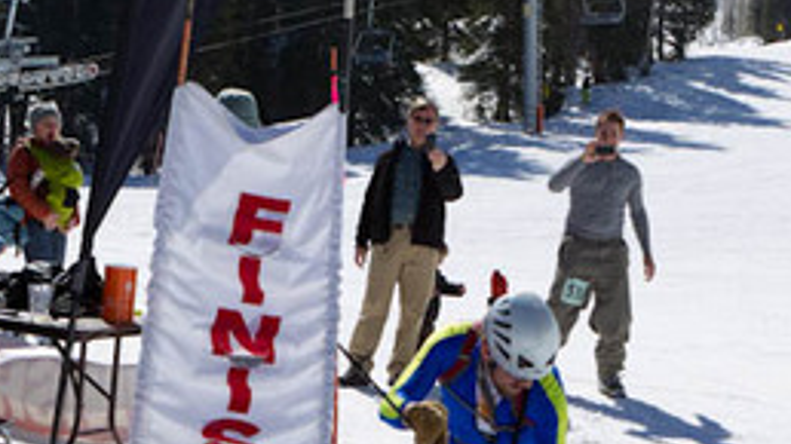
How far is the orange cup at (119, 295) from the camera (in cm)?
571.1
